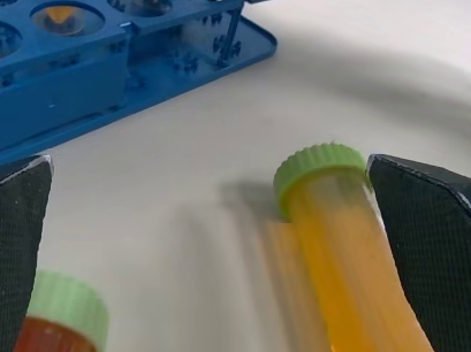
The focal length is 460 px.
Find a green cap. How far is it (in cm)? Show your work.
Position in the image: (326, 155)
Edges: (275, 192), (356, 149)
Apparent size = √((356 − 275)² + (192 − 149)²) = 92 px
Actual size ≈ 3.1 cm
Depth = focal length × actual size / apparent size = 460 × 3.1 / 92 = 15.5 cm
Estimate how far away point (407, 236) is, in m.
0.086
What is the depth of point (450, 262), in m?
0.072
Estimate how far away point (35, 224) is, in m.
0.090
